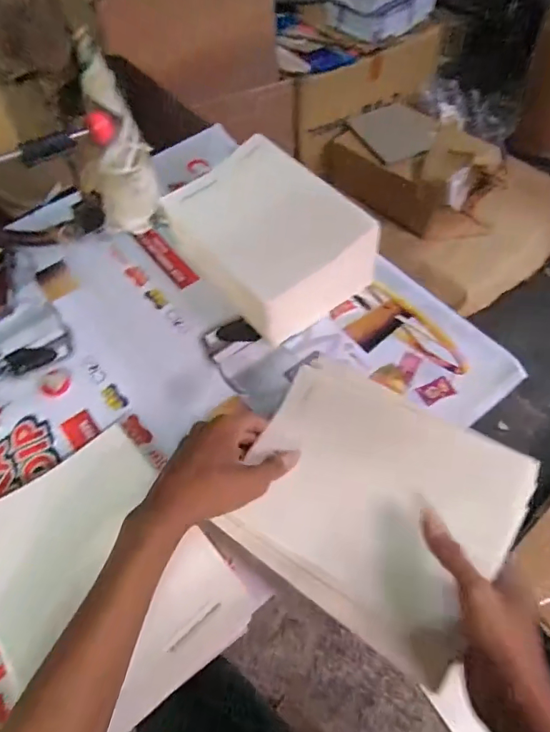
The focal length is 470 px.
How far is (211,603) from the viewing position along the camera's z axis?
1.238ft

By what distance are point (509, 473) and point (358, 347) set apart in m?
0.211

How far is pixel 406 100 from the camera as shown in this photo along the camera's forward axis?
5.643 feet

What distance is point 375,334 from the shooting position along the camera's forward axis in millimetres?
557

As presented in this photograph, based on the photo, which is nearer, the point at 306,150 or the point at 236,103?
the point at 236,103

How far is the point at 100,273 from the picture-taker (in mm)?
621

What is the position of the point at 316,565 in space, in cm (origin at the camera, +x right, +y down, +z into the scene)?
(3.5, 16.9, 39.8)

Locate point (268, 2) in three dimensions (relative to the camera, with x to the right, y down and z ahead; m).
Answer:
(-0.017, -0.997, 1.288)

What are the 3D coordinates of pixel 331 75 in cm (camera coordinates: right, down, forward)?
(19.9, -103.0, 166.7)

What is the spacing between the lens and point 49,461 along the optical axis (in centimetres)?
48.6

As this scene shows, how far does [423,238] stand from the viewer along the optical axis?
5.114 feet

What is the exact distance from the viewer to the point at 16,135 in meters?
0.459

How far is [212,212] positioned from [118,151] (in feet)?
0.405

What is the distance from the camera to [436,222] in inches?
59.79

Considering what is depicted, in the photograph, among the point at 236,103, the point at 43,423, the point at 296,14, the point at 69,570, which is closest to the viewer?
the point at 69,570

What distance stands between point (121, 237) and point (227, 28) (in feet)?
3.186

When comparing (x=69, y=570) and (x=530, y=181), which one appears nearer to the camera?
(x=69, y=570)

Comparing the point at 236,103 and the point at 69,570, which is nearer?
the point at 69,570

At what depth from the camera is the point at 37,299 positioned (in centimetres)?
60.1

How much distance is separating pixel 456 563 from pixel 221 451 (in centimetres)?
19.0

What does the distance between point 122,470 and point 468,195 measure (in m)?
1.554

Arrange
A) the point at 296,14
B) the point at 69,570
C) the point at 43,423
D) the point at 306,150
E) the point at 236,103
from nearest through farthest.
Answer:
1. the point at 69,570
2. the point at 43,423
3. the point at 236,103
4. the point at 296,14
5. the point at 306,150

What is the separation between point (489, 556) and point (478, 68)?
71.41 inches
